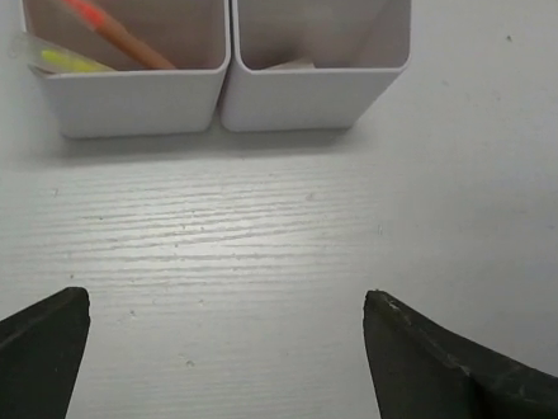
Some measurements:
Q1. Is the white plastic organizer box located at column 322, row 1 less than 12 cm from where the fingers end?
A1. no

